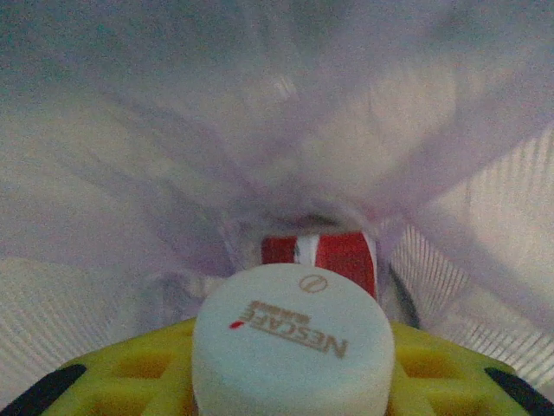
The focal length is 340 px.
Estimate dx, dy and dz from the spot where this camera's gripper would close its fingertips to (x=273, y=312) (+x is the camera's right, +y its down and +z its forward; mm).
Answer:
(-2, -14, -29)

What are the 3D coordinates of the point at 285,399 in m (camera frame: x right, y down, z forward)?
(0.001, 0.028, 0.050)

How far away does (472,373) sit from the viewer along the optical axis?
0.061 meters

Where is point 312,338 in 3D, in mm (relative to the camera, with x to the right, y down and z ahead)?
(6, 23, 58)

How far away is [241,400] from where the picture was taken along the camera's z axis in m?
0.051

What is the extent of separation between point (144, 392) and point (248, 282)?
0.088 ft

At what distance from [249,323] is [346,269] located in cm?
14.2

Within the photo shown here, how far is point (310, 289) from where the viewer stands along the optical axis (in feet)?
0.228

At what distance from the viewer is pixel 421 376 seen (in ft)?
0.233

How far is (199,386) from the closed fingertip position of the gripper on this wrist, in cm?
4.0

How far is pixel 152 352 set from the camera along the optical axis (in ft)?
0.230

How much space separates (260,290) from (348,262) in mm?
136

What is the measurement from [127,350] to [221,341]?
26 millimetres

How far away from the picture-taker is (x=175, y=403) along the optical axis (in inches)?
2.13

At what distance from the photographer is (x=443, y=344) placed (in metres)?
0.071

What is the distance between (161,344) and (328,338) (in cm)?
3.6

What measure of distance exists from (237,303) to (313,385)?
21 millimetres

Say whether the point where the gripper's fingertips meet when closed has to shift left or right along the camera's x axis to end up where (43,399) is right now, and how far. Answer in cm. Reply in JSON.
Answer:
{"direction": "left", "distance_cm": 3.9}

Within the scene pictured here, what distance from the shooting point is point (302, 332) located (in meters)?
0.060

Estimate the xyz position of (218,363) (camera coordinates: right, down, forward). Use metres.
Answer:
(-0.009, 0.025, 0.053)

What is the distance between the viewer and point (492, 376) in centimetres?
6.0
